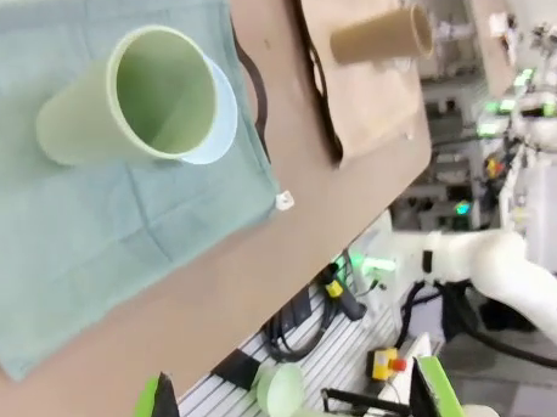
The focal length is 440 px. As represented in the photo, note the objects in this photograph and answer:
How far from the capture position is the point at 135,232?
423 millimetres

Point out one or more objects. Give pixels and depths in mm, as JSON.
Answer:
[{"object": "green cup", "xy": [134, 100], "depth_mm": 325}]

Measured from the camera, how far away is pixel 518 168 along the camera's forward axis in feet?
8.112

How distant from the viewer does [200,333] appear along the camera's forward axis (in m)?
0.502

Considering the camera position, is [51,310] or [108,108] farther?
[51,310]

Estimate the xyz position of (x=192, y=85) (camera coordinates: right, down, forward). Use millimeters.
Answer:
(-60, -87, 301)

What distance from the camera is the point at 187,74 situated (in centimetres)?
29.9

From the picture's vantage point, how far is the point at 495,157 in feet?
7.546

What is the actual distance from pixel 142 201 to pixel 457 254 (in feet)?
2.531

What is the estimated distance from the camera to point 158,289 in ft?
1.504

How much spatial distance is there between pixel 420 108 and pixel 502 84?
159.6 centimetres

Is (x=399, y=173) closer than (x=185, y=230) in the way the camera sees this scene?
No

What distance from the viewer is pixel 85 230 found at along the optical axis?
384mm

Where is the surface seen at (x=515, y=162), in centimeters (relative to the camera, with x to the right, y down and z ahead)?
(144.3, -28.8, 242.9)

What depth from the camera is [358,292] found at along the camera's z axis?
105.3 cm

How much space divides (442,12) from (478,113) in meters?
1.679

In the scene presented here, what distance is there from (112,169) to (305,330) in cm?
63.0
